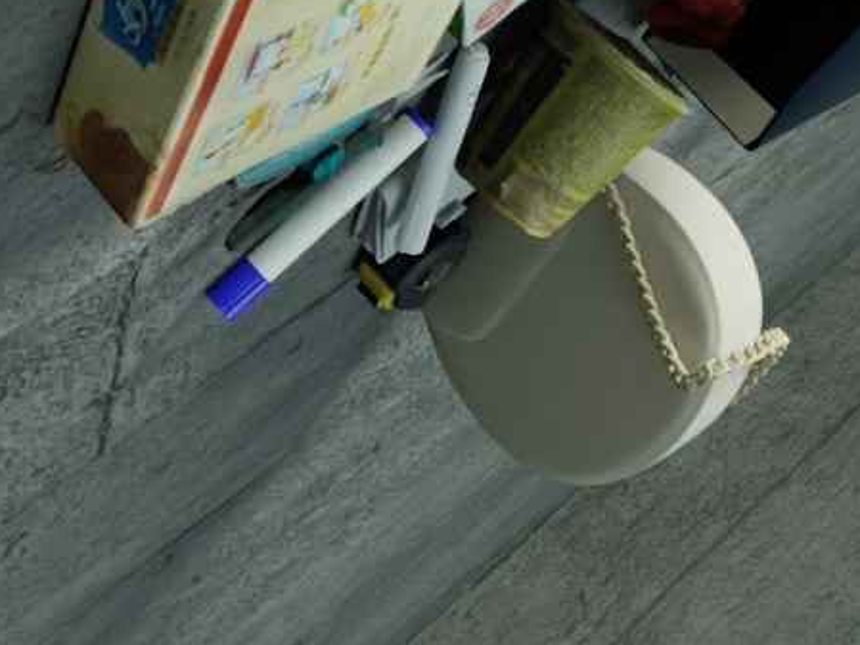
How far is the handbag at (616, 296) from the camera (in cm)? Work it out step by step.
Edges: (449, 382), (756, 265)
True span parallel to the image plane: about 20.9 cm
Span in the image = sqrt((756 - 449)^2 + (382 - 265)^2) = 329 px
Focal length: about 1760 px
Depth = focal length * true span / span in the image = 1760 * 20.9 / 329 = 111.8 cm
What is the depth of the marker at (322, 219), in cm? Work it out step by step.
Edges: (216, 308), (424, 121)
True span parallel to the image plane: about 14.5 cm
Span in the image = sqrt((424 - 216)^2 + (308 - 121)^2) = 280 px
Depth = focal length * true span / span in the image = 1760 * 14.5 / 280 = 91.1 cm
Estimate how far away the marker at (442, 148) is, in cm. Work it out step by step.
Edges: (478, 42), (406, 254)
True span parallel to the image plane: about 11.9 cm
Span in the image = sqrt((478 - 406)^2 + (254 - 42)^2) = 224 px
Depth = focal length * true span / span in the image = 1760 * 11.9 / 224 = 93.5 cm
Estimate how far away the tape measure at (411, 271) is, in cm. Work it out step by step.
Edges: (355, 272), (469, 236)
True span parallel to the image plane: about 7.2 cm
Span in the image = sqrt((469 - 355)^2 + (272 - 236)^2) = 120 px
Depth = focal length * true span / span in the image = 1760 * 7.2 / 120 = 105.6 cm
